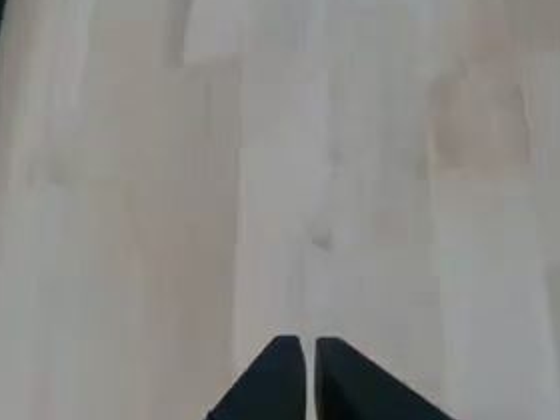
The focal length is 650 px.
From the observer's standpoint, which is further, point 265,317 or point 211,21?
point 211,21

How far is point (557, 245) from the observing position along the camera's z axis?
0.28 metres

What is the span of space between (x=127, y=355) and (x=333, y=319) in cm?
9.8

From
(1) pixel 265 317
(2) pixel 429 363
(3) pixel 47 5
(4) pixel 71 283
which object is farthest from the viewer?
(3) pixel 47 5

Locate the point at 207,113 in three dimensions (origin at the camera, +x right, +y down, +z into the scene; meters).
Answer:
(-0.039, -0.050, 0.344)

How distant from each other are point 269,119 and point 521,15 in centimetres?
13.4

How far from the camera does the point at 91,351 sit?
30.4 cm

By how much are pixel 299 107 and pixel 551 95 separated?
11.9 centimetres

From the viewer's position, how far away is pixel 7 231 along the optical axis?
33.9 centimetres

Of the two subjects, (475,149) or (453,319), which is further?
(475,149)

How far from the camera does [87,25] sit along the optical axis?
1.259ft

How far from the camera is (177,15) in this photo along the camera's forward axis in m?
0.37

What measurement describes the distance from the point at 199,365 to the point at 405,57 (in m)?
0.18

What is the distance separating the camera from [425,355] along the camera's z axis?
27.5 centimetres

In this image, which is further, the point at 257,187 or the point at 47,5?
the point at 47,5

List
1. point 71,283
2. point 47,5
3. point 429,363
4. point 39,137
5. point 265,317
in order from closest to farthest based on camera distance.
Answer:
point 429,363, point 265,317, point 71,283, point 39,137, point 47,5

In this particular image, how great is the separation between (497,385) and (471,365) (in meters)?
0.01

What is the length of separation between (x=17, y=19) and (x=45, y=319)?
19.5 cm

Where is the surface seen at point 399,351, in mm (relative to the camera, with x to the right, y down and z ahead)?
(51, 61, 278)

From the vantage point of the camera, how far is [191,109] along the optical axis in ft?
1.14

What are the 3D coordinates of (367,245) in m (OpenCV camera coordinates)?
(0.040, 0.017, 0.299)

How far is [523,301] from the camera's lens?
0.907ft

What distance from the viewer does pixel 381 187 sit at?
1.015ft
